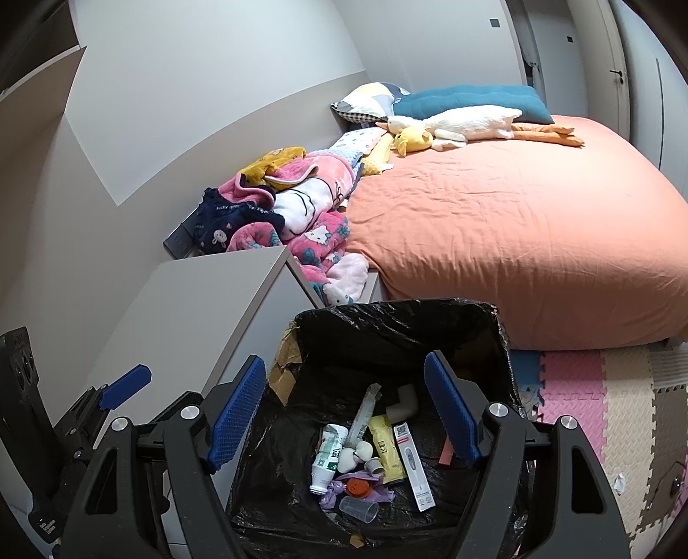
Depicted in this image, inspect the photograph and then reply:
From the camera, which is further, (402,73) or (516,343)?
(402,73)

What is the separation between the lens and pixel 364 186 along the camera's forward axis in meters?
1.10

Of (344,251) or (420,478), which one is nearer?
(420,478)

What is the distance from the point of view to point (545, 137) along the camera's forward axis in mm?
902

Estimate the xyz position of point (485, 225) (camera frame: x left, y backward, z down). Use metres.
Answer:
(-0.421, -0.705, -0.165)

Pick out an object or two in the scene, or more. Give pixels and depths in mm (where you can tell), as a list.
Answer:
- orange sheet [519, 240]: 621 mm
- black bag [397, 318]: 376 mm
- small white scrap [619, 482]
- yellow packet [387, 449]: 384 mm
- clear cup [360, 510]
- white box [413, 464]: 345 mm

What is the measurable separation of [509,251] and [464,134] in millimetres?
849

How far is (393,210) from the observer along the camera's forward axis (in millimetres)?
898

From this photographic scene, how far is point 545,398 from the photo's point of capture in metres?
0.64

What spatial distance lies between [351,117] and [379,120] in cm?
19.1

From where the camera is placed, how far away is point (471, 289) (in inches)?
27.01

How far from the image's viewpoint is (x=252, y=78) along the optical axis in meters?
0.89

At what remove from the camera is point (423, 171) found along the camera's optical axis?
3.414ft

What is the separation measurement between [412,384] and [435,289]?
354mm

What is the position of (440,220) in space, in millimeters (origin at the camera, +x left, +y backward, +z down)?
(-302, -785, -186)

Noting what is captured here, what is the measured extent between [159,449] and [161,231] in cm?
77.0

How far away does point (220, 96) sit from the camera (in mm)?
763

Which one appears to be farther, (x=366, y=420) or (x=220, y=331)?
(x=366, y=420)
